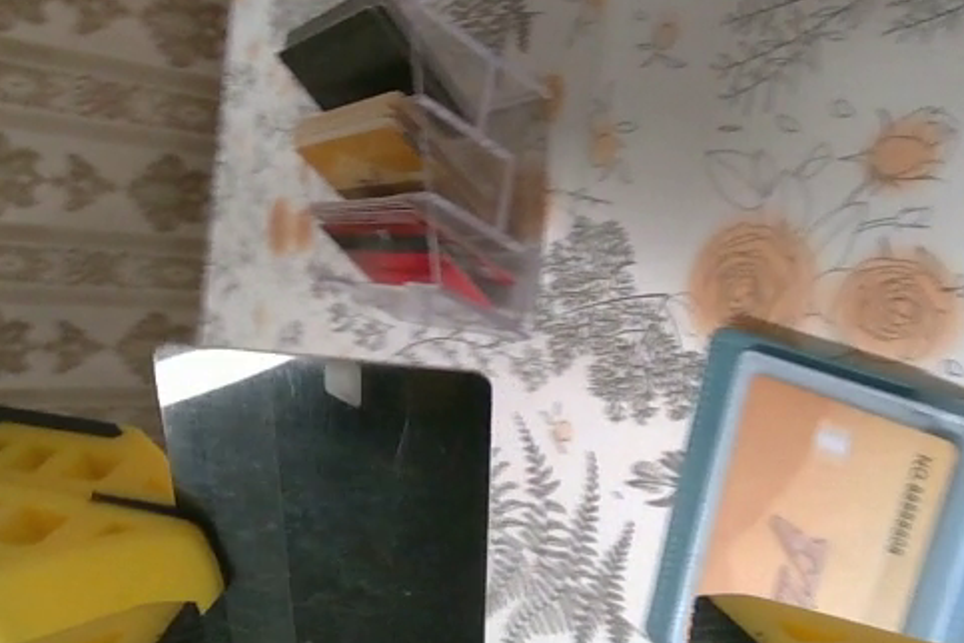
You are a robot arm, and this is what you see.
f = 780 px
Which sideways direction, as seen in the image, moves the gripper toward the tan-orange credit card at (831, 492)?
Right.
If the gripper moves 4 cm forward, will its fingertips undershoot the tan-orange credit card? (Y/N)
Y.
